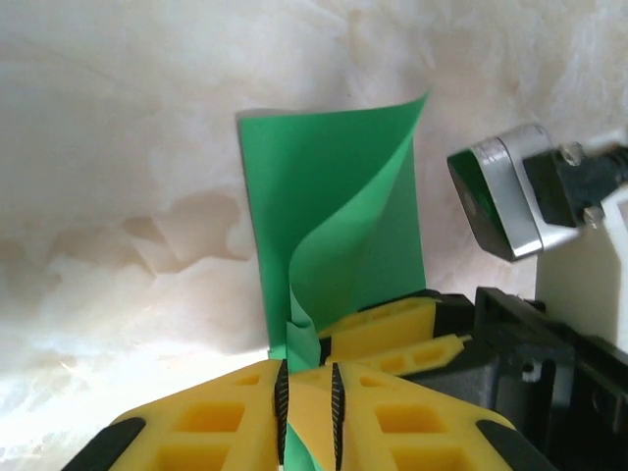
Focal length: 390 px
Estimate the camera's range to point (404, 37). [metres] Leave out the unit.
0.180

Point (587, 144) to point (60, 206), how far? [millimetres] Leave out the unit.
155

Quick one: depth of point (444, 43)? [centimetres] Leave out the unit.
19.7

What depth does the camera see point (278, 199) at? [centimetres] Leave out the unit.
15.2

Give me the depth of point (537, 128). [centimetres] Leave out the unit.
11.5

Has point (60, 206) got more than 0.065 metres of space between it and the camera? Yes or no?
Yes

